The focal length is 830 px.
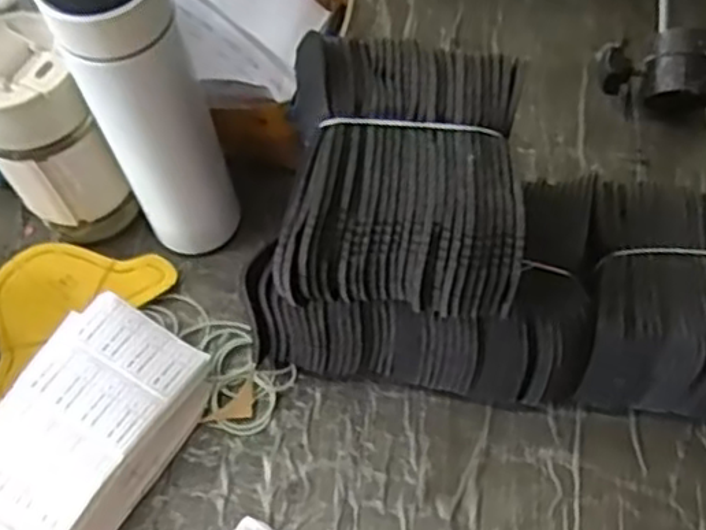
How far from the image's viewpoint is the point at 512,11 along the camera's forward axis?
2.287ft

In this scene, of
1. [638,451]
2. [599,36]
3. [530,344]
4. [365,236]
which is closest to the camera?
[365,236]

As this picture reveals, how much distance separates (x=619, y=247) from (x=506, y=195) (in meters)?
0.12

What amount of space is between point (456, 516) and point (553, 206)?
204mm

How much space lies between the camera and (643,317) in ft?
1.50

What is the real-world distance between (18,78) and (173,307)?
0.582 ft

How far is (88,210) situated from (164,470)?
0.18 meters

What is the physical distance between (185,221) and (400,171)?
21.3 cm

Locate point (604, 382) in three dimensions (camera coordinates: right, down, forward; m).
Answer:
(0.154, 0.072, 0.496)

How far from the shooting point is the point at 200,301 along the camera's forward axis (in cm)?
59.9

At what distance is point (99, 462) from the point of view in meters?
0.49

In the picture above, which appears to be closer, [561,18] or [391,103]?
[391,103]

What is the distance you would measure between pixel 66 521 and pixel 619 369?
0.34m

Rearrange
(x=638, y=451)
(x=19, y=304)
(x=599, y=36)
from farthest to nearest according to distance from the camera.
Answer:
1. (x=599, y=36)
2. (x=19, y=304)
3. (x=638, y=451)

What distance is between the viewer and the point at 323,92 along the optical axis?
0.46 metres

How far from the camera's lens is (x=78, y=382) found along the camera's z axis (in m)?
0.52

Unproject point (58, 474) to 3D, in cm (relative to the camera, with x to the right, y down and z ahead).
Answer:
(-17.3, 12.3, 49.0)

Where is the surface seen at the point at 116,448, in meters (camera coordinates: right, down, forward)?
(-0.141, 0.110, 0.499)

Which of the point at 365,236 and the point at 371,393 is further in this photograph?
the point at 371,393

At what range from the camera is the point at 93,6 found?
423 mm

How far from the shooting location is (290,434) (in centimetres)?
54.3

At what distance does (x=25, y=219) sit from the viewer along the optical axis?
0.63 metres

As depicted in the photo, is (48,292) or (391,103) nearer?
(391,103)
